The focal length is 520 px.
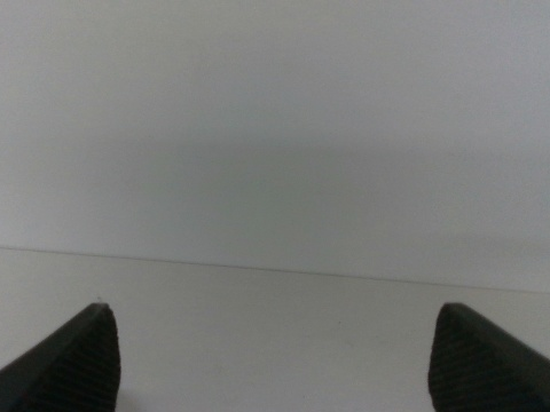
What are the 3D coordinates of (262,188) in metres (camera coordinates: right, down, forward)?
(-0.013, -0.020, 0.578)

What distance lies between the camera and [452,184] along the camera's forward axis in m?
0.537

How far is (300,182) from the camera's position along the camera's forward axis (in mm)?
565

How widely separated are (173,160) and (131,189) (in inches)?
2.89

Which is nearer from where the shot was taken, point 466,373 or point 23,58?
point 466,373

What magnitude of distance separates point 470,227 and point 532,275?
3.66 inches

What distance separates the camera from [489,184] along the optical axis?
530mm

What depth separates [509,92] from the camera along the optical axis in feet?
1.571

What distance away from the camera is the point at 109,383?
11.1 cm

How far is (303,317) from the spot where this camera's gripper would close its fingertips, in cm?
46.5

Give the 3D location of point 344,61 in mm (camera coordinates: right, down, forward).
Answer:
(64, -135, 486)

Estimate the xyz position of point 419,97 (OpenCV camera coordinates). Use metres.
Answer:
(0.135, -0.101, 0.494)

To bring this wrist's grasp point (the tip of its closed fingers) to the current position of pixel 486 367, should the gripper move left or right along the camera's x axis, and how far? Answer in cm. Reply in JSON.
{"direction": "right", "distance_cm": 3.8}

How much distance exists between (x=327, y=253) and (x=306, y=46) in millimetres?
246

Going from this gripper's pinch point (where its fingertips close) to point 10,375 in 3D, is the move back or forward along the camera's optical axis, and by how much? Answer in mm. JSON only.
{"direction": "back", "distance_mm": 37}

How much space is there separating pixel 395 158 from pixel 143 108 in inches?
10.51

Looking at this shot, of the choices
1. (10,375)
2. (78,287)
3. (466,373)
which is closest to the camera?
(10,375)

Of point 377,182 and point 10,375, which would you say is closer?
point 10,375

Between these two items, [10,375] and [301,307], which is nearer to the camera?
[10,375]

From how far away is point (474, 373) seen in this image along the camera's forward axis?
101mm

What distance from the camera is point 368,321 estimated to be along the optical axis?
56.9cm

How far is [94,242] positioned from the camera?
67.2cm

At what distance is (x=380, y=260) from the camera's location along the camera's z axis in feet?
1.995

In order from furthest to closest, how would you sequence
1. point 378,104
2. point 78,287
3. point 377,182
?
point 78,287, point 377,182, point 378,104

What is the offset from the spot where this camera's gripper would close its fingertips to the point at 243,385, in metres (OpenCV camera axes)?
(-0.031, 0.142, 0.383)

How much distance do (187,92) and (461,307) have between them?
0.451m

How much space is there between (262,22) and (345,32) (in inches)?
2.97
